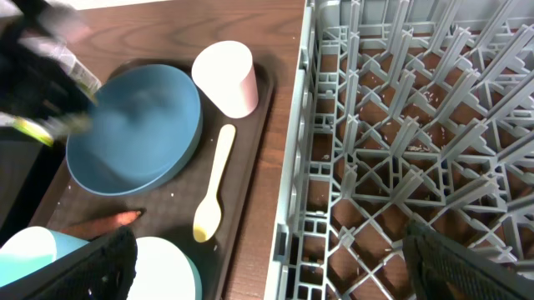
Which way, left or right, should a helper shove the spoon at (206, 221), as seen by the camera, so the gap between it and the gripper grows?
Answer:
left
If you slide a card upward over the picture from the bottom, which of the pink cup at (223, 74) or the spoon at (206, 221) disappears later?
Answer:
the pink cup
